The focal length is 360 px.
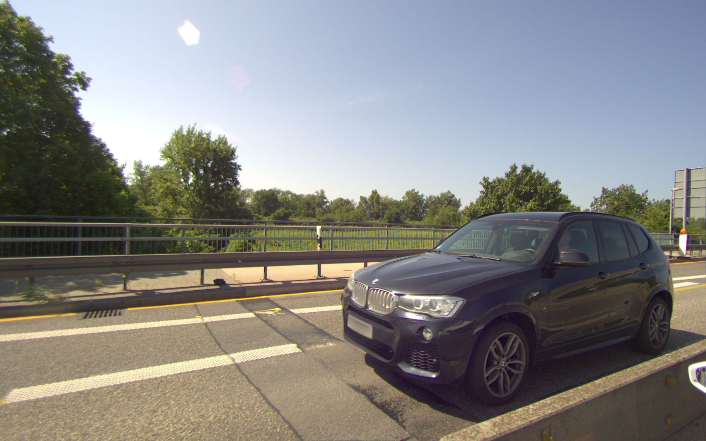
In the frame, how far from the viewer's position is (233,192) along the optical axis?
5448 centimetres

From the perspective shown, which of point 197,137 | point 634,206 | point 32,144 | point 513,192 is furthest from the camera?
point 197,137

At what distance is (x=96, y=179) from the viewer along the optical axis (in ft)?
35.4

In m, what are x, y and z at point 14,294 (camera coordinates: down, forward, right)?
(1.17, 6.19, -5.83)

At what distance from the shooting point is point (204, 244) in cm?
1229

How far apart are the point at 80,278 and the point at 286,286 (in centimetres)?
424

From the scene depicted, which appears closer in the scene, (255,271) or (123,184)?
(255,271)

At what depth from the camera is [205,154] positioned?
49.4 m

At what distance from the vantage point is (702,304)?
7.21 m

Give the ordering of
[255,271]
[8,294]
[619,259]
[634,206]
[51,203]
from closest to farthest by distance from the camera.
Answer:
1. [619,259]
2. [8,294]
3. [255,271]
4. [51,203]
5. [634,206]

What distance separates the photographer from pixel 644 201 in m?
43.7

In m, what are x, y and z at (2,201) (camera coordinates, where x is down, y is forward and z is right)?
(-0.55, 9.49, -9.27)

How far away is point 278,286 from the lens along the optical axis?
7486 mm

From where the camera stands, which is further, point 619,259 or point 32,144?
point 32,144

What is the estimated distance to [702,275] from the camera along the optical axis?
450 inches

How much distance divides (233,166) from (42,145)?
4441cm

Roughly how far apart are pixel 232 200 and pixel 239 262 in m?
49.5

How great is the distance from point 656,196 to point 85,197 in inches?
1901

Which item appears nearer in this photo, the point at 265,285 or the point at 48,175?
the point at 265,285

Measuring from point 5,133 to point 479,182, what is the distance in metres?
29.2

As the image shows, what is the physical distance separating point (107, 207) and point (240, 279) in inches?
259

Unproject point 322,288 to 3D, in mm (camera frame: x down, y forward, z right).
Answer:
(1372, 7920, -727)

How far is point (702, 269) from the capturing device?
1291 cm
